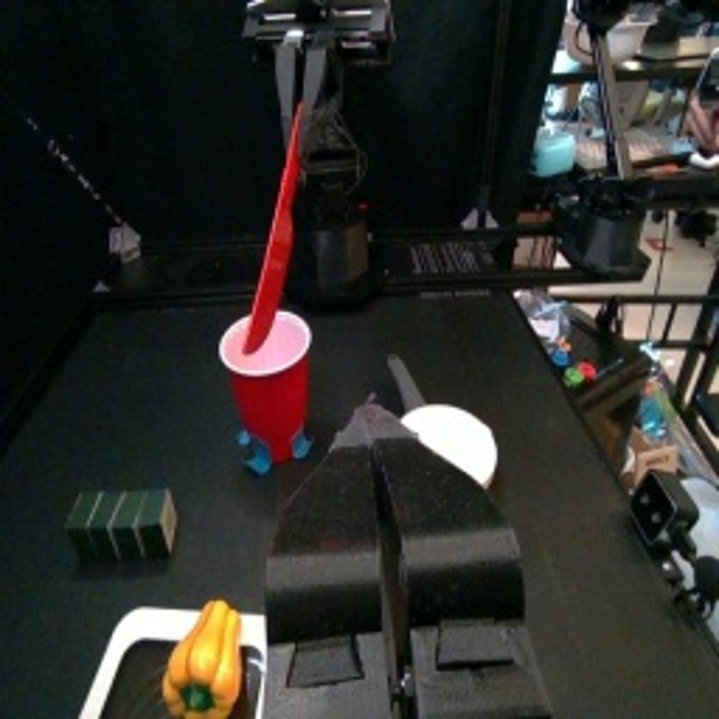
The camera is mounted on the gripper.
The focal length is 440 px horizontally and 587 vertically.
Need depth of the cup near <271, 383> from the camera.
43.5 cm
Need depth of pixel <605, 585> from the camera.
38.6 cm
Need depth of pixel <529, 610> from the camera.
7.1 cm
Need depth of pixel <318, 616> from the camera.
7.0 cm
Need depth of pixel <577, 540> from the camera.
41.6 cm
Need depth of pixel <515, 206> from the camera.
84.8 cm
